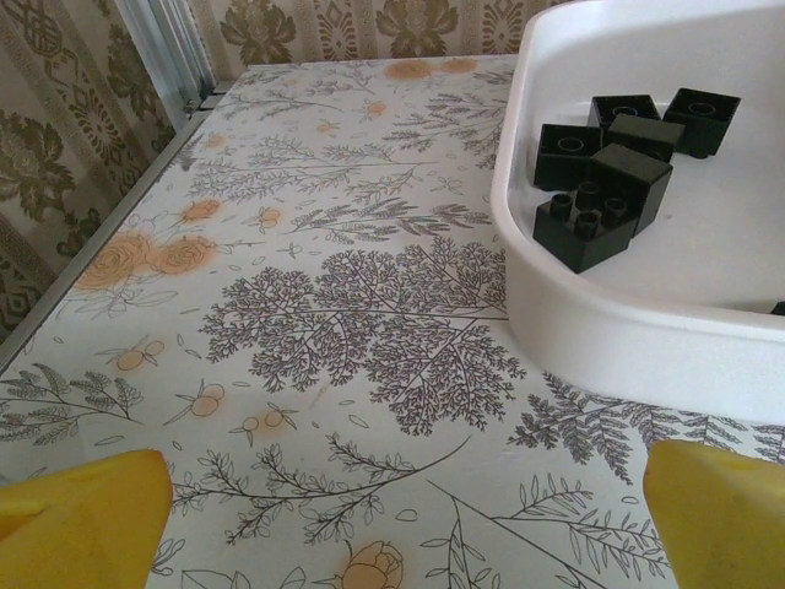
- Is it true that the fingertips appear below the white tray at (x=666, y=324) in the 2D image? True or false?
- True.
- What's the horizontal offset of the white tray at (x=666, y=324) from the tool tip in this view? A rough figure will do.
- It comes to 3 in right.
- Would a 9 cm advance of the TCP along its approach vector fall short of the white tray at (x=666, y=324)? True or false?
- False
